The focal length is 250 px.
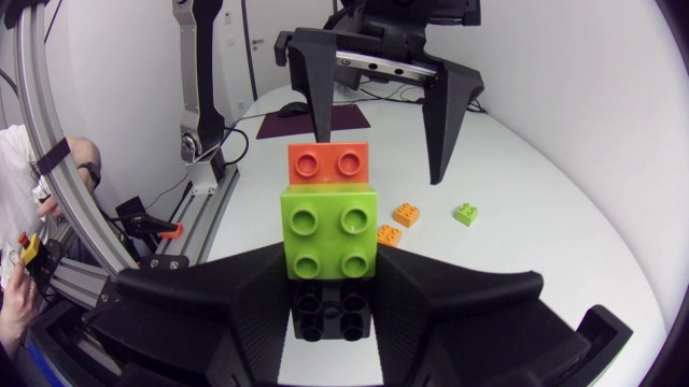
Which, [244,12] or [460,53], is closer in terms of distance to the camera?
[460,53]

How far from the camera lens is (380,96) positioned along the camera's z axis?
3.393 feet

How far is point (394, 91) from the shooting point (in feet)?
3.624

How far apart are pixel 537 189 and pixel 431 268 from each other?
579mm

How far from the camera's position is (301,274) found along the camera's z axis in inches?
3.25

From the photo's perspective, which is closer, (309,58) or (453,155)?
(309,58)

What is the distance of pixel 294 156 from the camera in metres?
0.097

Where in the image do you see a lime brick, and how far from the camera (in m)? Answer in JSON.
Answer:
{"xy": [327, 232], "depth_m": 0.085}

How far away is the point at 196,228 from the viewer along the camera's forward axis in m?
0.343

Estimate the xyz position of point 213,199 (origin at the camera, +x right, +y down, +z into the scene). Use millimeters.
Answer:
(-221, 34, 407)

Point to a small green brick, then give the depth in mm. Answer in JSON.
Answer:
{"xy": [464, 213], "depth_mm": 371}

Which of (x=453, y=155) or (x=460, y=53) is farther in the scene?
(x=460, y=53)

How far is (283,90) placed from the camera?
1242 millimetres

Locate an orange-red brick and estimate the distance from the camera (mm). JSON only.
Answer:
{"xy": [327, 165], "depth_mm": 98}

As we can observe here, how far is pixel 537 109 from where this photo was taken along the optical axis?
1.852 feet

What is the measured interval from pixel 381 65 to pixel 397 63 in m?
0.012

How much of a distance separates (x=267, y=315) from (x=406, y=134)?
2.238ft

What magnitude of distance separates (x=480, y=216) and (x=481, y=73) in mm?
781

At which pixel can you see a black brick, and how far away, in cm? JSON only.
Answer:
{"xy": [327, 306], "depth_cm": 8.8}

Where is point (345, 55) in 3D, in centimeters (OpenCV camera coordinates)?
(0.7, -8.7, 15.4)

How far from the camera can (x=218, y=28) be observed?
2208 mm
